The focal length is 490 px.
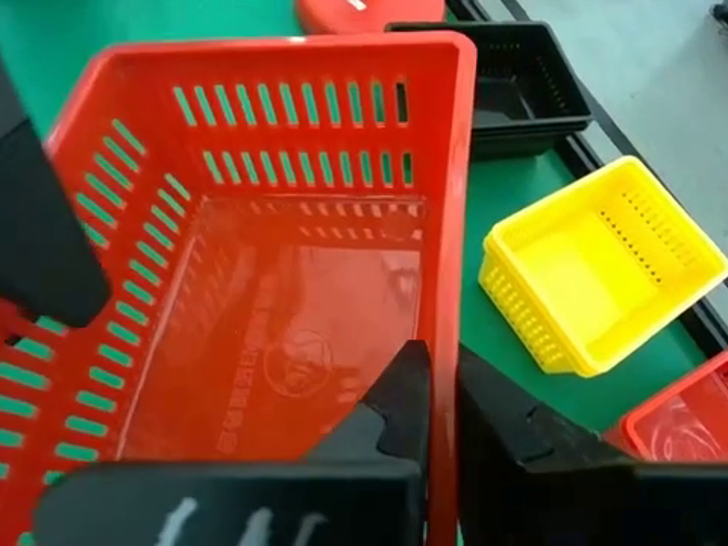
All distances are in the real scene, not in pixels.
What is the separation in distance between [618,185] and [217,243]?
1.082 feet

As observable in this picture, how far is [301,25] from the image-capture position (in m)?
0.46

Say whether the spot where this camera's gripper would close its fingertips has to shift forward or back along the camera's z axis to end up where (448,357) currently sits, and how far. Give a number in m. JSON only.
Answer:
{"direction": "back", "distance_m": 0.019}

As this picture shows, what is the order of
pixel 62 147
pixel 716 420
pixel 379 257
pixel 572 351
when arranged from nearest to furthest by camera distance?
pixel 62 147
pixel 379 257
pixel 572 351
pixel 716 420

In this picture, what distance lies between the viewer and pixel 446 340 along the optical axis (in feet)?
0.29

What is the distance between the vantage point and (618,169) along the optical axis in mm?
359

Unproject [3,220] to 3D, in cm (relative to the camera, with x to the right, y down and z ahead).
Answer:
(-6.2, -0.9, 8.6)

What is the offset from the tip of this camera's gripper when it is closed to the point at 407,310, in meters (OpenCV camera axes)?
(-0.001, -0.007, 0.045)

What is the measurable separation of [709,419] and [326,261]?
34.7cm

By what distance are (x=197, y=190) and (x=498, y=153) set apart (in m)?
0.30

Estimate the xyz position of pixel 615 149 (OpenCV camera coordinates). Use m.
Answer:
(0.854, -0.420, 1.636)

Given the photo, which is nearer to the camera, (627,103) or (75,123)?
(75,123)

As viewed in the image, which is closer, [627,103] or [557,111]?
[557,111]

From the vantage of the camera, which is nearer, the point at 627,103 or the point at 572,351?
the point at 572,351

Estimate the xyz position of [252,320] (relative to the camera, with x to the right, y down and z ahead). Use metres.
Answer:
(-0.036, 0.015, 0.160)

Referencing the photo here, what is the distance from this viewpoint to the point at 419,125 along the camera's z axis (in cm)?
14.3

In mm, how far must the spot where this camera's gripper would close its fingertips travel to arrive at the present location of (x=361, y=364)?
44

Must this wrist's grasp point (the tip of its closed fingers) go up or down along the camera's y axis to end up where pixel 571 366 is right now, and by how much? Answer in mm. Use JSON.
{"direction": "down", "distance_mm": 41}

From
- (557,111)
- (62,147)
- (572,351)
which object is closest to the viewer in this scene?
(62,147)

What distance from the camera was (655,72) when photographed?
185.6 centimetres

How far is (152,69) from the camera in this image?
140 millimetres

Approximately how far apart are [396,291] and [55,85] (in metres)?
0.36

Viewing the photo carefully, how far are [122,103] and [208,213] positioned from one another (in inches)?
1.79

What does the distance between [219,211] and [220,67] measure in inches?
2.15

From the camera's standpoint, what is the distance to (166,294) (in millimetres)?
164

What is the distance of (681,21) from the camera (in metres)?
2.03

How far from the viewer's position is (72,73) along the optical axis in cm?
38.8
